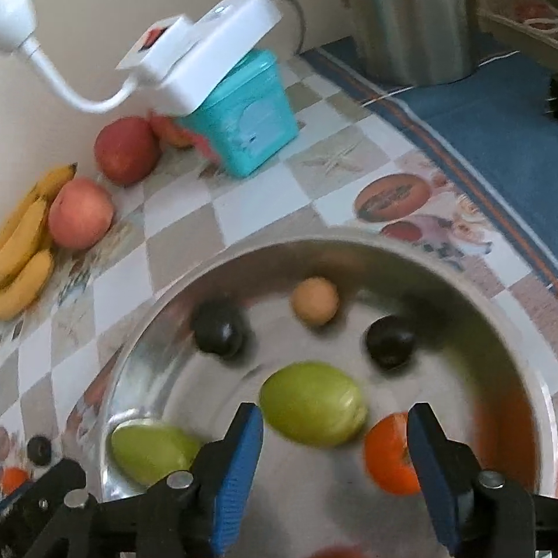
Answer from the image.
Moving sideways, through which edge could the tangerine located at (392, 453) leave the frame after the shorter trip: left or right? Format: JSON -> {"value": "right"}
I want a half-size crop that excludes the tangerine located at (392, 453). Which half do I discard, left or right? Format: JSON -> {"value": "right"}
